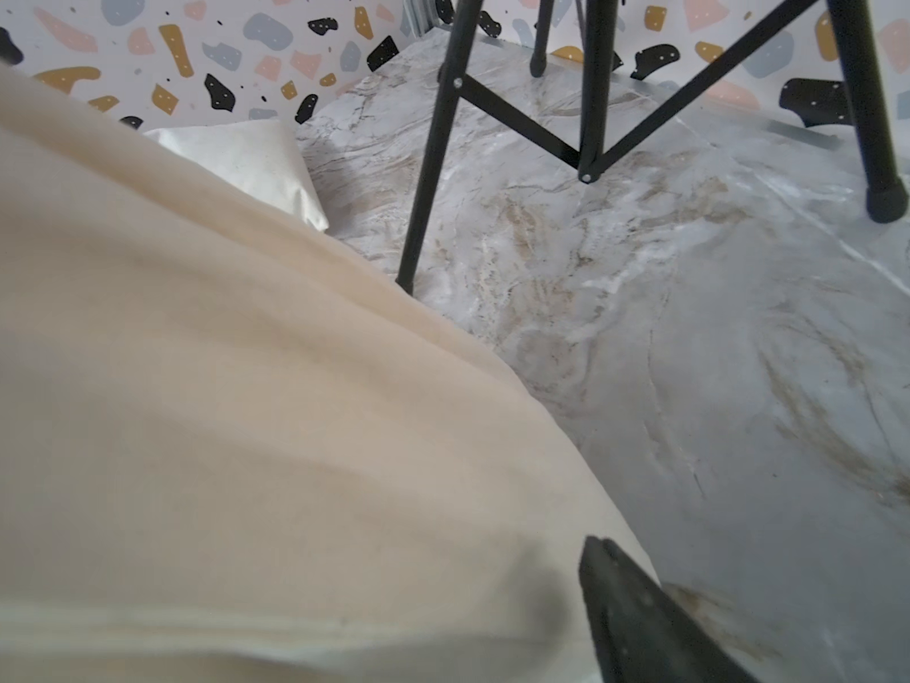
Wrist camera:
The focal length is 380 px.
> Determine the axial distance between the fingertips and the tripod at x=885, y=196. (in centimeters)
19.1 cm or so.
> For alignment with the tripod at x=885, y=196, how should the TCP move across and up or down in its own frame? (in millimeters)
It's 273 mm to the right and 56 mm up.
